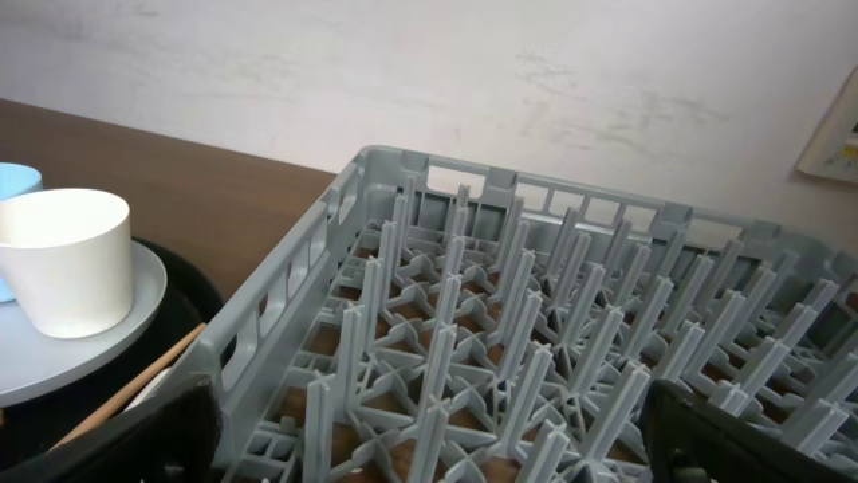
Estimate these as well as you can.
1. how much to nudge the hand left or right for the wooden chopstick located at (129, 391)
left 18.4 centimetres
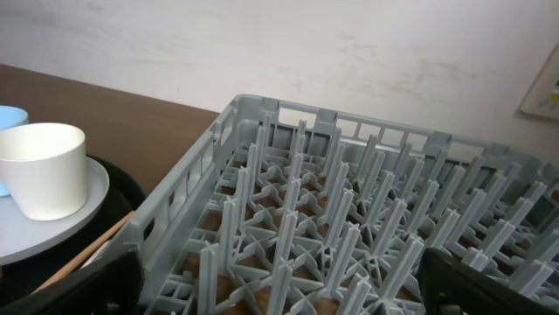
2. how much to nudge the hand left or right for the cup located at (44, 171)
left 21.1 centimetres
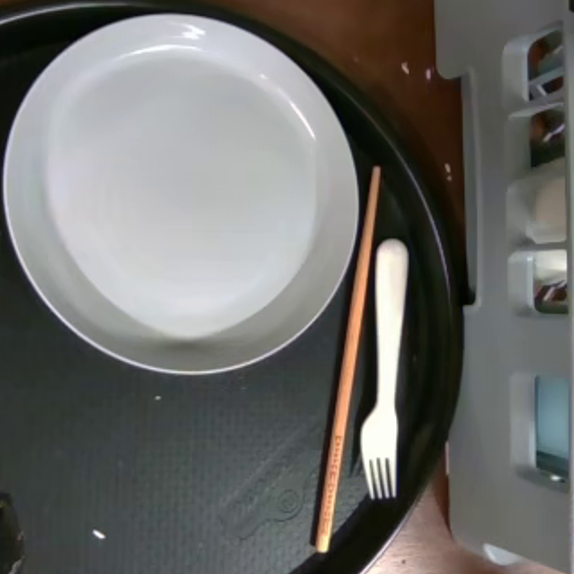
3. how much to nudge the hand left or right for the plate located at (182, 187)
left 6.9 centimetres
